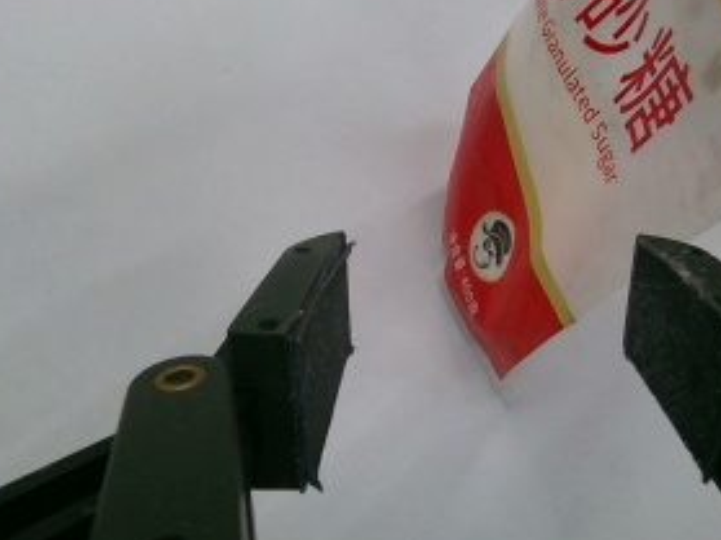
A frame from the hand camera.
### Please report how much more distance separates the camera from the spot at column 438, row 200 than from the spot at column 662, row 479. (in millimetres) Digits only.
39

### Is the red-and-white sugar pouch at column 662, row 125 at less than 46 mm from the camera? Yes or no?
no

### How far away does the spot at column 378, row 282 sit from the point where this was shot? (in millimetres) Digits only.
207

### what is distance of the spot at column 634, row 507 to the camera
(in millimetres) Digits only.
184

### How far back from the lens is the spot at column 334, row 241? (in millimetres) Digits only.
109

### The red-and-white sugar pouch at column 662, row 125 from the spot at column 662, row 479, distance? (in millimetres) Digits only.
138

